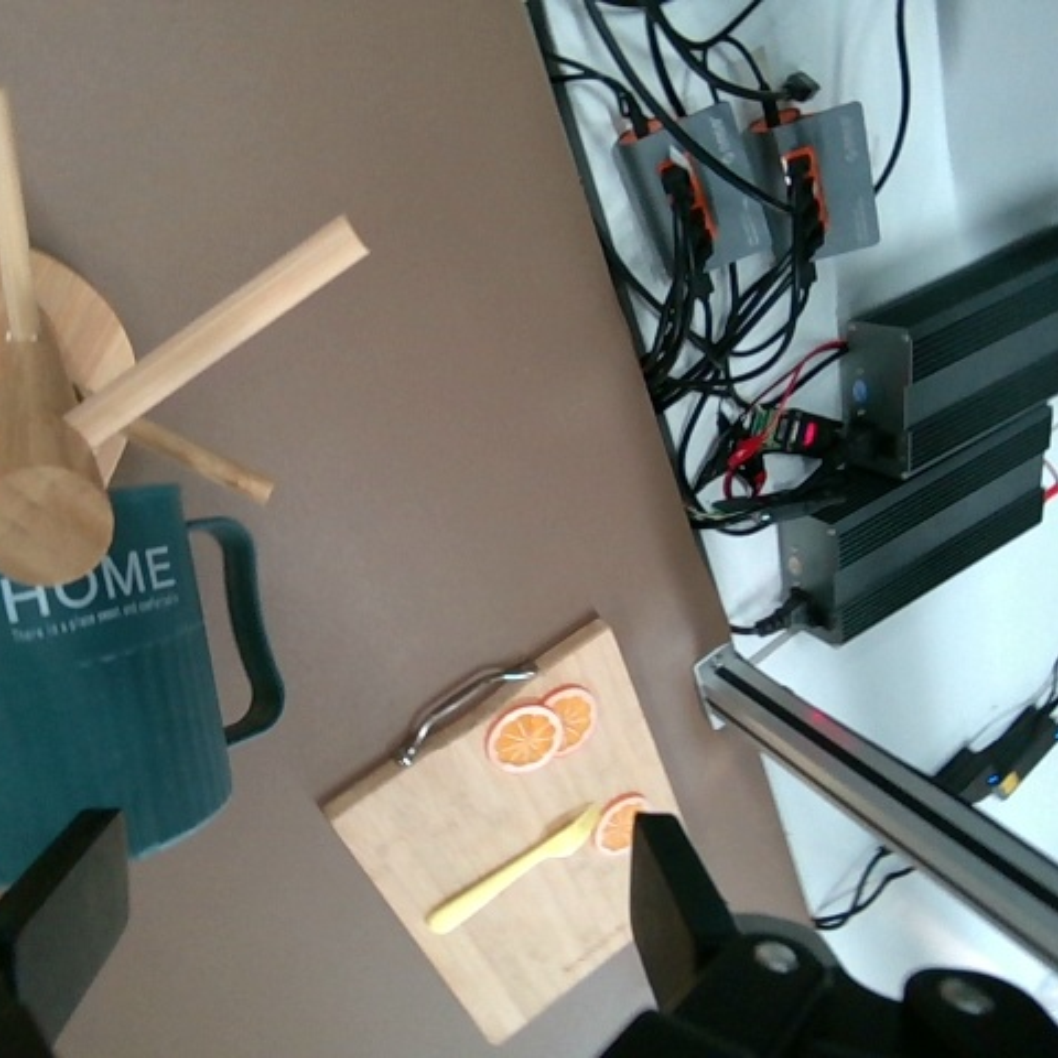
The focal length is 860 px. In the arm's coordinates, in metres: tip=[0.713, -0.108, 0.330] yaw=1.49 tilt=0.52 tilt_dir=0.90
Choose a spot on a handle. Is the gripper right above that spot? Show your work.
Handle: pixel (236, 545)
Where the gripper would land: (133, 456)
Error right in the picture ≈ 0.015 m
Error up in the picture ≈ 0.003 m
Picture right, in the arm's axes = (cos(yaw), sin(yaw)) = (cos(1.49), sin(1.49)) = (0.081, 0.997)
Picture up, in the arm's axes = (-sin(yaw), cos(yaw)) = (-0.997, 0.081)
Move = error right · picture right + error up · picture up = 0.015 · (0.081, 0.997) + 0.003 · (-0.997, 0.081) = (-0.002, 0.015) m
Target = tip + move = (0.713, -0.108) + (-0.002, 0.015) = (0.711, -0.093) m
Distance to move = √((-0.002)² + 0.015²) = 0.015 m
Lined up (within 0.02 m)? 0.015 < 0.02, so yes
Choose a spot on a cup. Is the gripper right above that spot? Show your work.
Cup: pixel (65, 699)
Where the gripper would land: (133, 456)
Error right in the picture ≈ -0.051 m
Error up in the picture ≈ 0.005 m, after correcting for the viewing angle (in raw pixels, the point is below the landing spot)
Picture right, in the arm's axes = (cos(yaw), sin(yaw)) = (cos(1.49), sin(1.49)) = (0.081, 0.997)
Picture up, in the arm's axes = (-sin(yaw), cos(yaw)) = (-0.997, 0.081)
Move = error right · picture right + error up · picture up = -0.051 · (0.081, 0.997) + 0.005 · (-0.997, 0.081) = (-0.009, -0.050) m
Target = tip + move = (0.713, -0.108) + (-0.009, -0.050) = (0.704, -0.158) m
Distance to move = √((-0.009)² + (-0.050)²) = 0.051 m
Lined up (within 0.02 m)? 0.051 ≥ 0.02, so no
